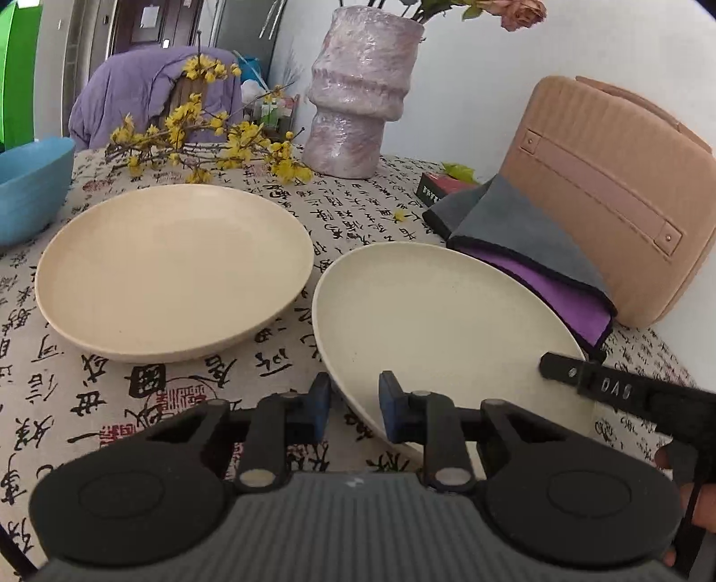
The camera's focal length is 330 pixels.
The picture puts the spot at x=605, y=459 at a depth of 2.1 inches.
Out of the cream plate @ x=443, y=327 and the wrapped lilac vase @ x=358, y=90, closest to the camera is the cream plate.
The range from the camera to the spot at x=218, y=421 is 3.1 inches.
